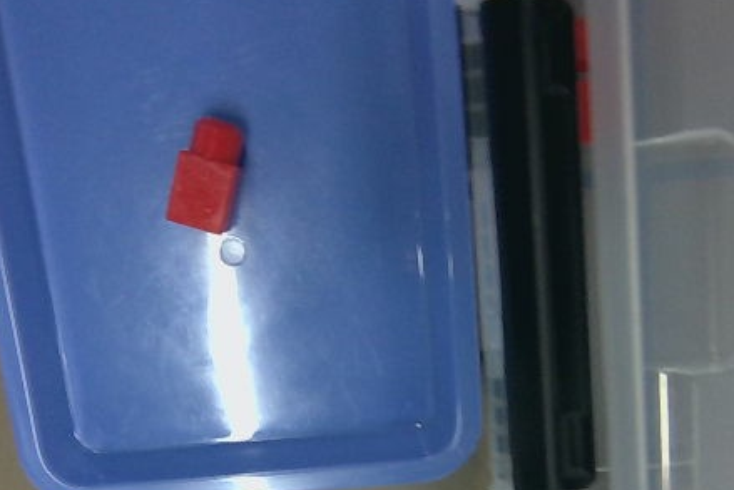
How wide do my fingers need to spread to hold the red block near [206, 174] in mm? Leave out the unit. 33
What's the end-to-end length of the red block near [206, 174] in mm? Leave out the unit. 58
